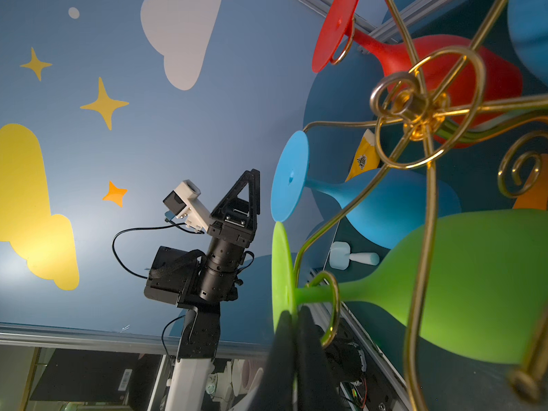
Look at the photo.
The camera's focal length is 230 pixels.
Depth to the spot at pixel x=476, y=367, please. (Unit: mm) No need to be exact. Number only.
317
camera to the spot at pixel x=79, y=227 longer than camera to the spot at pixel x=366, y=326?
yes
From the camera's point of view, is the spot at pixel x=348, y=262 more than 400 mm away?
yes
